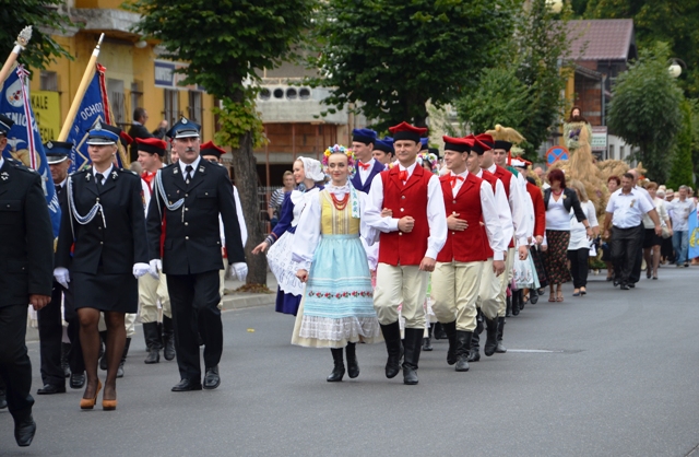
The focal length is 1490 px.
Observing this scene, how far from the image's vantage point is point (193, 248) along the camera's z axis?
1099 cm

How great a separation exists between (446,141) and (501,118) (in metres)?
24.3

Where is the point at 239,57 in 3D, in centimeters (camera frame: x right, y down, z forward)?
(-163, -253, 2206)

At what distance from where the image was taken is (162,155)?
13.6 metres

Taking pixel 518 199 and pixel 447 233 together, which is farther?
pixel 518 199

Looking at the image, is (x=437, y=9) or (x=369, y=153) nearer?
(x=369, y=153)

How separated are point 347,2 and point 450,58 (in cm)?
212

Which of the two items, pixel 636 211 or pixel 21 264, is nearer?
pixel 21 264

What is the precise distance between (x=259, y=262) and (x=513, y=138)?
5088mm

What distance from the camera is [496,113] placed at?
36656mm

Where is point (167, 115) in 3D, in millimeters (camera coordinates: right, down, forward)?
(-3752, -2332, 30734)

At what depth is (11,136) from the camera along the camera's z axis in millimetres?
12156

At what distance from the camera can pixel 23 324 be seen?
27.3ft

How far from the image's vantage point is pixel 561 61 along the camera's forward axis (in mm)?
46219

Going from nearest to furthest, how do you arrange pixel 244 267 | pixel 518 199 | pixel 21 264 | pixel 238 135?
pixel 21 264
pixel 244 267
pixel 518 199
pixel 238 135

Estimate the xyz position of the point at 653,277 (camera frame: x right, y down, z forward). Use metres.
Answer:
(5.81, 0.93, 28.47)

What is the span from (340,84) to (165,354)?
580 inches

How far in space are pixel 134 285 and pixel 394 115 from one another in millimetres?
17891

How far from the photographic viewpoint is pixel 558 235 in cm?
2184

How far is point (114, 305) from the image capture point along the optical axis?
32.9ft

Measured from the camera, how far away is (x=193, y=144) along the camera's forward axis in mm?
11266

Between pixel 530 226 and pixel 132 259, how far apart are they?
8.47 m

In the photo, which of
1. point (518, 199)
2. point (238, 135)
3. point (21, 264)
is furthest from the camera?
point (238, 135)
